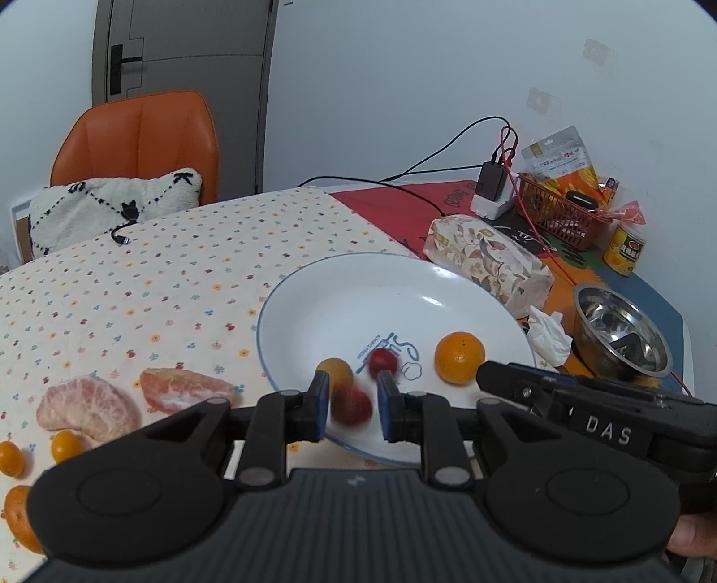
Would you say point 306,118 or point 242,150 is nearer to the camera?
point 306,118

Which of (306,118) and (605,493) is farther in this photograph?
(306,118)

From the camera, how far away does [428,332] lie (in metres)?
0.282

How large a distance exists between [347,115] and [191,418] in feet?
3.993

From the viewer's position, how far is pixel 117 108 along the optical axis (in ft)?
1.948

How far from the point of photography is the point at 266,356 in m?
0.197

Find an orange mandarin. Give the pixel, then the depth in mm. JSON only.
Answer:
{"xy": [460, 358], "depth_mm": 227}

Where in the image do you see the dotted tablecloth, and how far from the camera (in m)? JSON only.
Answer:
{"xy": [135, 287], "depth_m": 0.283}

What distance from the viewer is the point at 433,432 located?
0.080 metres

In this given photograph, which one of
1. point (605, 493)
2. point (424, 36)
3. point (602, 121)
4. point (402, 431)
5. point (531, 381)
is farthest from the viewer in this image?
point (424, 36)

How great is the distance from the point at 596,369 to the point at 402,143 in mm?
883

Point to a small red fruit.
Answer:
(383, 360)

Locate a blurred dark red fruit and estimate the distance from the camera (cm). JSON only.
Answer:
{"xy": [352, 405], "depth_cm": 15.2}

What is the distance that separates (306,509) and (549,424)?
67mm

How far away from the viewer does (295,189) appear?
1.693ft

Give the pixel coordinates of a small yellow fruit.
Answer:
[335,373]

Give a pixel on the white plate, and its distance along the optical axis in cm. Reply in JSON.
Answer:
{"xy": [359, 287], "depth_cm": 29.7}

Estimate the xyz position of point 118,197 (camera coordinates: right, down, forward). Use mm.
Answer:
(-531, -230, 589)

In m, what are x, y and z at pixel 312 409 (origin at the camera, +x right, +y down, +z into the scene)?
(-0.014, 0.036, 0.105)

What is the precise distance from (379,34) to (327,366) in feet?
3.620

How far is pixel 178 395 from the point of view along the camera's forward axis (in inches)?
7.23

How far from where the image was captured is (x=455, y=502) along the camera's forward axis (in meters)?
0.051

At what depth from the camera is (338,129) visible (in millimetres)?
1141
